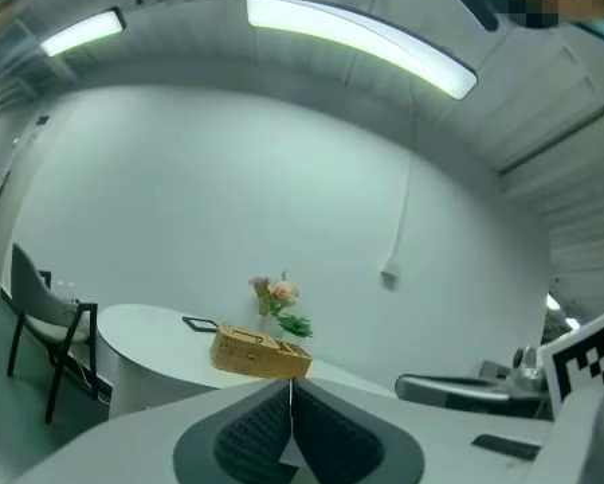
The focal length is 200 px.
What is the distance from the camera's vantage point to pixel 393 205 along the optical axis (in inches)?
46.43

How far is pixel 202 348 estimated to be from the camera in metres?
0.53

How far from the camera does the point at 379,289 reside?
1056 mm

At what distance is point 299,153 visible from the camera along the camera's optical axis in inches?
46.92

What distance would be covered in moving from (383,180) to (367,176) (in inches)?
4.13

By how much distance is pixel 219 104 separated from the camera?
4.113ft

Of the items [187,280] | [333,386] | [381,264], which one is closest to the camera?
[333,386]

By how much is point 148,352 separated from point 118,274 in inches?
35.55

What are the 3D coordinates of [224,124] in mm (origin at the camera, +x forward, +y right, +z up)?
(1211, -480, 773)

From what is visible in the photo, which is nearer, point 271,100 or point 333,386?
point 333,386

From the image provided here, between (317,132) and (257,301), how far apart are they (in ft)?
3.53

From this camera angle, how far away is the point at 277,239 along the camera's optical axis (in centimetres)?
105.9

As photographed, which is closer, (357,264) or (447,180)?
(357,264)

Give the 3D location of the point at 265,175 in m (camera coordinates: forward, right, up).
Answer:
(1.139, -0.204, 0.379)

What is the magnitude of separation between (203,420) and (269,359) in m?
0.55

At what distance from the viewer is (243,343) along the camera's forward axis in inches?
19.06

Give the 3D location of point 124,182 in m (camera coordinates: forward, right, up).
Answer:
(1.066, -1.138, 0.439)

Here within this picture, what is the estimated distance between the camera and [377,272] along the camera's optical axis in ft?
3.53

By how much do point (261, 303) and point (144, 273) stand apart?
715 mm

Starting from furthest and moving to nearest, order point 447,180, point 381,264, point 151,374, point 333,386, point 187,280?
point 447,180
point 381,264
point 187,280
point 151,374
point 333,386

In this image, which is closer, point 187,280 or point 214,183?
point 187,280

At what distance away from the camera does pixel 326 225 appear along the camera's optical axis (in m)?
1.10

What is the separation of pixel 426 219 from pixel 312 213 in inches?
28.39
